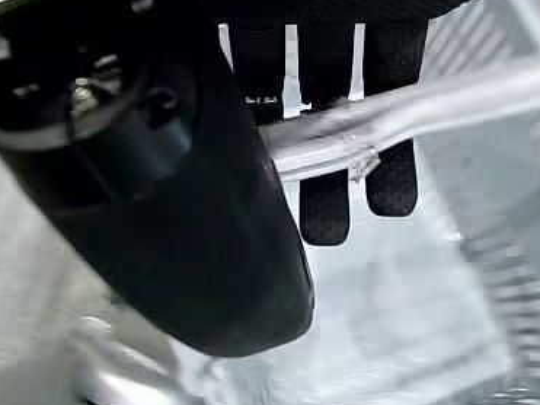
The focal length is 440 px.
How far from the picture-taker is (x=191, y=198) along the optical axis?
0.063 m

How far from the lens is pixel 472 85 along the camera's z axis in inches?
3.91

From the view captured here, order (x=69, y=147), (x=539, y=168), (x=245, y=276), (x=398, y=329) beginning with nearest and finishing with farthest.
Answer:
(x=69, y=147)
(x=245, y=276)
(x=539, y=168)
(x=398, y=329)

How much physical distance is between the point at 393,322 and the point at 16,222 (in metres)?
0.496

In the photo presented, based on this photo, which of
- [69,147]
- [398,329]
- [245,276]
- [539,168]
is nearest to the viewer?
[69,147]

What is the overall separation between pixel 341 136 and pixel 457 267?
0.409 meters

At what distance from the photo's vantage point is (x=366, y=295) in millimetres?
452

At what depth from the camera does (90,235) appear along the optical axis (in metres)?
0.064

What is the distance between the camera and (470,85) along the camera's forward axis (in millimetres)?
99

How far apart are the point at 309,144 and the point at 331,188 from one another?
0.023 meters

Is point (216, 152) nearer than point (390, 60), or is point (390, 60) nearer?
point (216, 152)

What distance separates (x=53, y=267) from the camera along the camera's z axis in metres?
0.604

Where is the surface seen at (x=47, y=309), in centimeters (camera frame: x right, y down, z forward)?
(-28.5, 13.4, 59.9)

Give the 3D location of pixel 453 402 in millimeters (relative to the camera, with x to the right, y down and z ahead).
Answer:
(175, 189, 429)

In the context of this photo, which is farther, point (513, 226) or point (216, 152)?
point (513, 226)

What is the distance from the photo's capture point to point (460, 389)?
1.428 feet

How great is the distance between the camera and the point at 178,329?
8.5 centimetres

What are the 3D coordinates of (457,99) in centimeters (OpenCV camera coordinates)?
(4.4, -2.4, 9.9)

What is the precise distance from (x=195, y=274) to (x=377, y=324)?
1.340 ft

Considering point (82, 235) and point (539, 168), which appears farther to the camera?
point (539, 168)

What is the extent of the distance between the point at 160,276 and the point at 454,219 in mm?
423

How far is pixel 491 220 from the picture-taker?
378 millimetres
